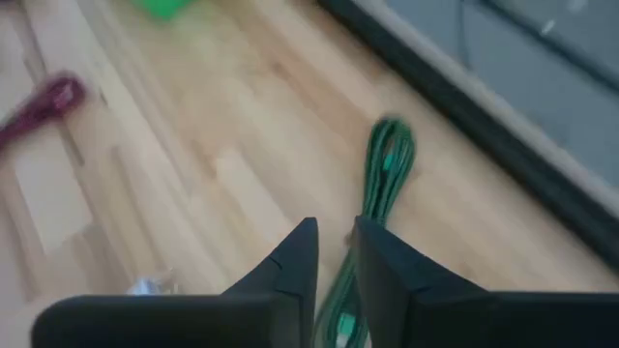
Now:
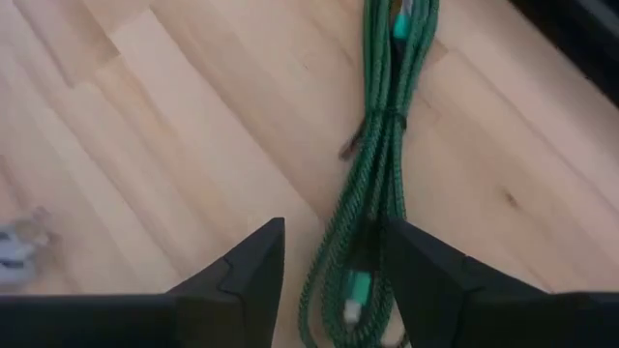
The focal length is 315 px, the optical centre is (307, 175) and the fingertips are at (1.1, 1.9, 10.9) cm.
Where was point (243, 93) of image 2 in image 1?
[292, 203]
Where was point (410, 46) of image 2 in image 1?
[391, 176]
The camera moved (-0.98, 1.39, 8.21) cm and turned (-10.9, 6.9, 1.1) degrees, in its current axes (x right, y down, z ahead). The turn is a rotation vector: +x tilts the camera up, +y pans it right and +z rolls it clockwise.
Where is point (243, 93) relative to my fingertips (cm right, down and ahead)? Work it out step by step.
In image 1: (292, 203)
Lens distortion: small
Without the rotation = (292, 203) rotated by (10.9, -6.9, -1.1) degrees = (253, 143)
Parallax in y = 143 - 93 = 50 px
Pixels from centre = 143 - 175 = -32 px
Depth = (focal length × move down - pixels from centre × move ahead) / parallax = (315 × 1.39 - (-32) × 8.21) / 50 = (437.85 - (-262.72)) / 50 = 700.57 / 50 = 14.0 cm
Right of the camera = (x - centre x) × depth / focal length = (243 - 307) × 14.0 / 315 = -2.8 cm
Down from the camera = (y - centre y) × depth / focal length = (93 - 175) × 14.0 / 315 = -3.6 cm
Offset = (right, down, depth) - fingertips = (-2.8, -3.6, 14.0) - (1.1, 1.9, 10.9) = (-3.9, -5.5, 3.1) cm
Between the fingers? no
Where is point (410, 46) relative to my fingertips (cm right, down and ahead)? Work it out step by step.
In image 1: (391, 176)
Lens distortion: small
Without the rotation = (391, 176) rotated by (10.9, -6.9, -1.1) degrees = (352, 115)
Parallax in y = 115 - 46 = 69 px
Pixels from centre = 115 - 175 = -60 px
Depth = (focal length × move down - pixels from centre × move ahead) / parallax = (315 × 1.39 - (-60) × 8.21) / 69 = (437.85 - (-492.6)) / 69 = 930.45 / 69 = 13.5 cm
Right of the camera = (x - centre x) × depth / focal length = (410 - 307) × 13.5 / 315 = 4.4 cm
Down from the camera = (y - centre y) × depth / focal length = (46 - 175) × 13.5 / 315 = -5.5 cm
Offset = (right, down, depth) - fingertips = (4.4, -5.5, 13.5) - (1.1, 1.9, 10.9) = (3.3, -7.4, 2.6) cm
Between the fingers? no
